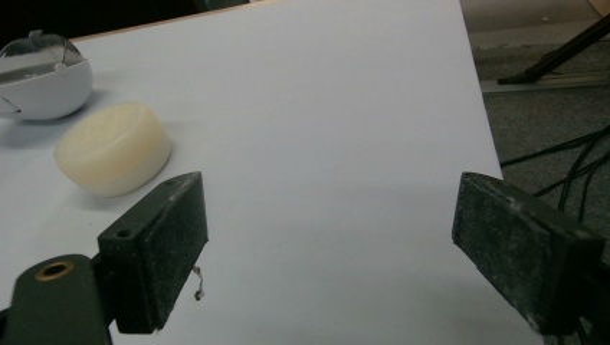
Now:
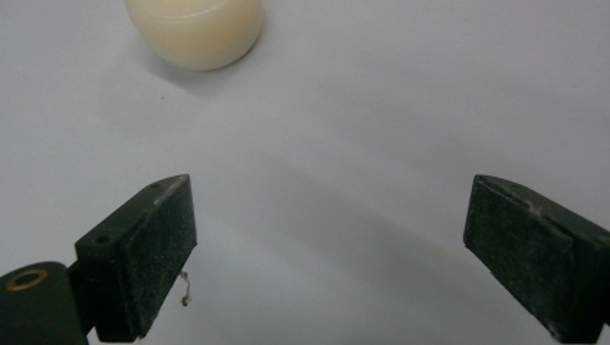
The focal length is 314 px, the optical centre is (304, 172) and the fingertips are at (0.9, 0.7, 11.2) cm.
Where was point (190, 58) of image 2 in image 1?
[112, 180]
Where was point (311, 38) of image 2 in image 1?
[211, 144]
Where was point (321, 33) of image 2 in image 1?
[218, 140]
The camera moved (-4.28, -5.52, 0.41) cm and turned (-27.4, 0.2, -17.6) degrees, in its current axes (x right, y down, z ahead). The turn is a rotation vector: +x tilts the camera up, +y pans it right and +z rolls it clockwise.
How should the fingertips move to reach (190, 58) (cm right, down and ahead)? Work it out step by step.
In image 1: (112, 180)
Lens distortion: small
With the camera's turn undone = (112, 180) rotated by (27.4, -0.2, 17.6) degrees = (112, -52)
Disparity in y = -52 − 58 = -110 px
Pixels from centre = -52 − 172 = -224 px
Depth = (focal length × move down − pixels from centre × move ahead) ÷ disparity = (314 × (-5.52) − (-224) × 0.41) ÷ (-110) = (-1733.28 − (-91.84)) ÷ (-110) = -1641.44 ÷ (-110) = 14.9 cm
Right of the camera = (x − centre x) × depth ÷ focal length = (190 − 304) × 14.9 ÷ 314 = -5.4 cm
Down from the camera = (y − centre y) × depth ÷ focal length = (58 − 172) × 14.9 ÷ 314 = -5.4 cm
Offset = (right, down, depth) − fingertips = (-5.4, -5.4, 14.9) − (0.9, 0.7, 11.2) = (-6.3, -6.1, 3.7) cm
Between the fingers? no
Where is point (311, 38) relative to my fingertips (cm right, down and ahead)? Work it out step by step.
In image 1: (211, 144)
Lens distortion: small
With the camera's turn undone = (211, 144) rotated by (27.4, -0.2, 17.6) degrees = (232, -62)
Disparity in y = -62 − 38 = -100 px
Pixels from centre = -62 − 172 = -234 px
Depth = (focal length × move down − pixels from centre × move ahead) ÷ disparity = (314 × (-5.52) − (-234) × 0.41) ÷ (-100) = (-1733.28 − (-95.94)) ÷ (-100) = -1637.34 ÷ (-100) = 16.4 cm
Right of the camera = (x − centre x) × depth ÷ focal length = (311 − 304) × 16.4 ÷ 314 = 0.4 cm
Down from the camera = (y − centre y) × depth ÷ focal length = (38 − 172) × 16.4 ÷ 314 = -7.0 cm
Offset = (right, down, depth) − fingertips = (0.4, -7.0, 16.4) − (0.9, 0.7, 11.2) = (-0.5, -7.7, 5.2) cm
Between the fingers? no
